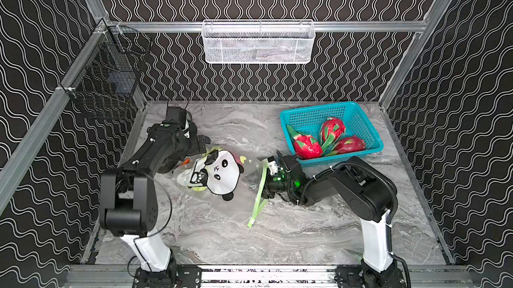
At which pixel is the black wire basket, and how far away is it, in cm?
(110, 76), 92.7 cm
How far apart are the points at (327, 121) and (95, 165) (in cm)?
90.5
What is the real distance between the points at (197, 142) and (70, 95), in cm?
38.5
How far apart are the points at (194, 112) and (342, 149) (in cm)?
67.3
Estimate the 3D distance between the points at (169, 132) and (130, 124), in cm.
63.8
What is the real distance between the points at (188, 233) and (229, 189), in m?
0.197
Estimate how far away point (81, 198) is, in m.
0.831
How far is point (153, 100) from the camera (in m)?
1.276
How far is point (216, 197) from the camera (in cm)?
89.9
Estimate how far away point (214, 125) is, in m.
1.152
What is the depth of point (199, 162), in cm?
88.7
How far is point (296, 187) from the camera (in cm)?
80.6
